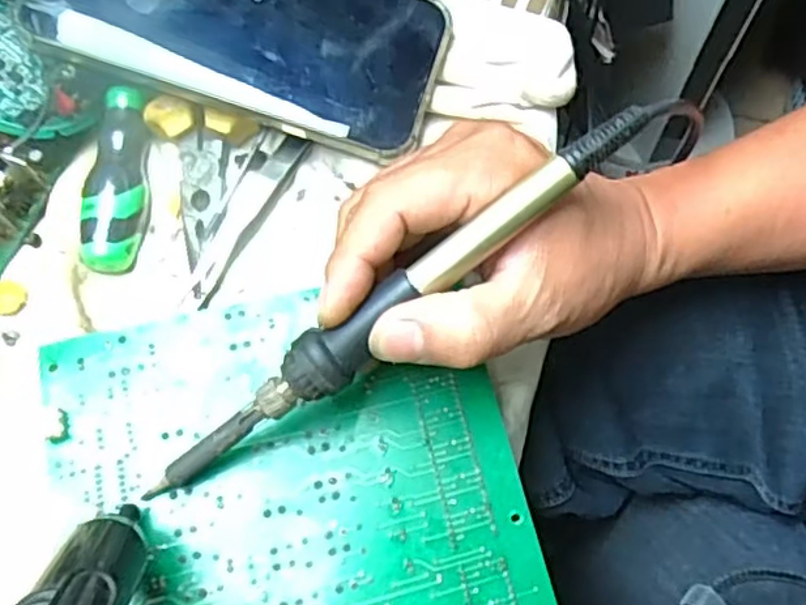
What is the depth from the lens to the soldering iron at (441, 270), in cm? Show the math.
Edges: (141, 499), (699, 111)
Real size parallel to the image plane ≈ 22.7 cm
Apparent size = sqrt((699 - 141)^2 + (499 - 111)^2) = 680 px
Focal length ≈ 770 px
Distance = focal length * real size / apparent size = 770 * 22.7 / 680 = 25.7 cm
